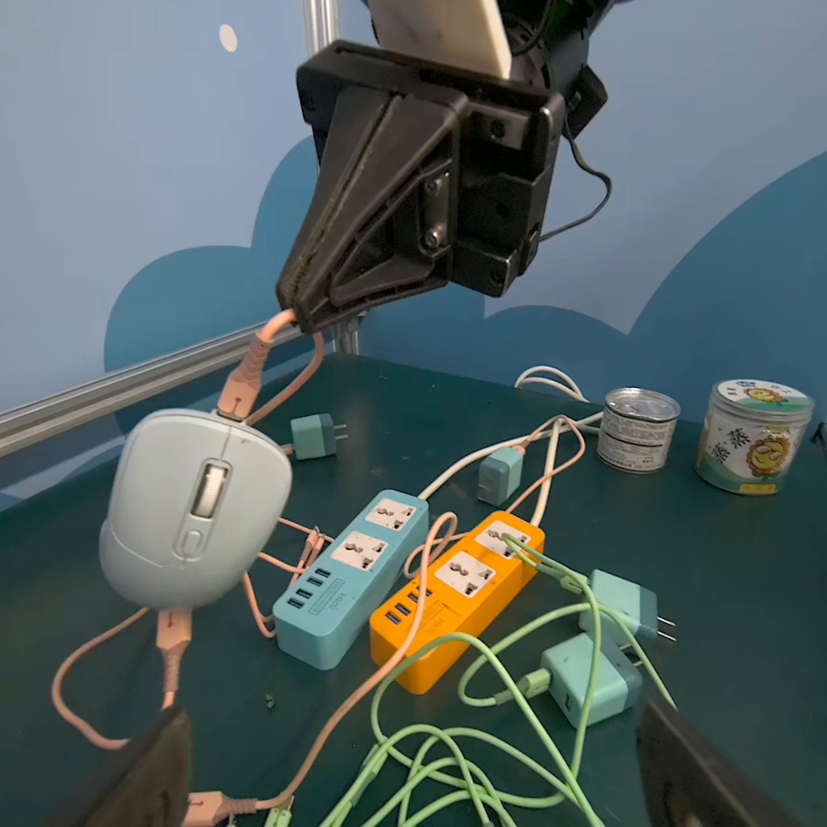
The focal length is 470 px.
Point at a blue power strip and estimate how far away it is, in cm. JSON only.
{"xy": [334, 605], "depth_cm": 30.5}
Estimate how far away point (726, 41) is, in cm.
48.6
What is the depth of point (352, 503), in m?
0.444
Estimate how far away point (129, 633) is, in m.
0.323
